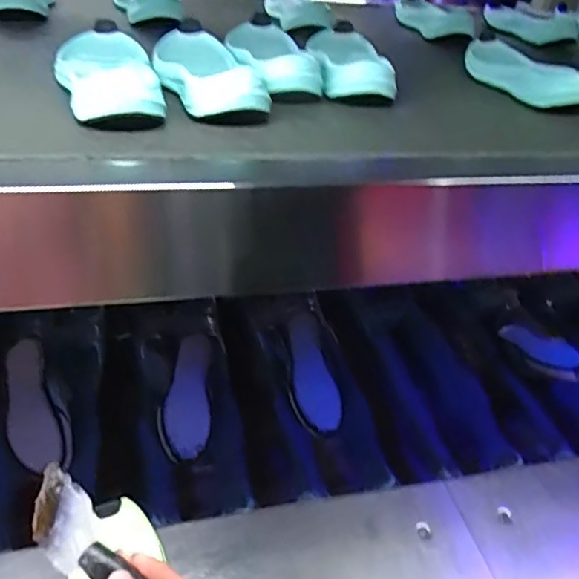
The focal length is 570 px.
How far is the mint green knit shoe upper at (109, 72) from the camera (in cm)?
52.7
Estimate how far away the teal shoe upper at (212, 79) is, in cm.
56.1
